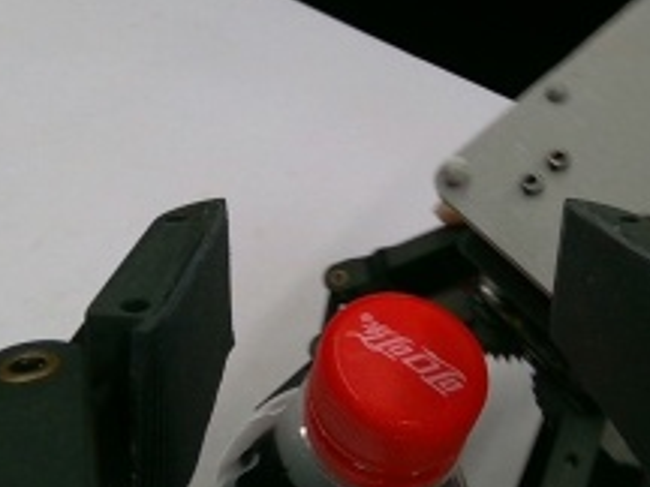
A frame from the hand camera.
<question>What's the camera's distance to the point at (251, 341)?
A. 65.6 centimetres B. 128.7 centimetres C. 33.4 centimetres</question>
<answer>C</answer>
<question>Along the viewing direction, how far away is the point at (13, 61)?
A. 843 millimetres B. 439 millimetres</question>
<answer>B</answer>
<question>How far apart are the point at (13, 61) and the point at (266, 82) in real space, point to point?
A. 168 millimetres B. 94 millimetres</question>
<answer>A</answer>
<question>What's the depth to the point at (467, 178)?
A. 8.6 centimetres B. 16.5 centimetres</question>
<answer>B</answer>
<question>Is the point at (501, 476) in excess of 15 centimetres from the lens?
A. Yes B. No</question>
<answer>A</answer>
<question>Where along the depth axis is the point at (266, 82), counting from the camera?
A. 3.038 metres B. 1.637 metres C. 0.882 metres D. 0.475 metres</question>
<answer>D</answer>
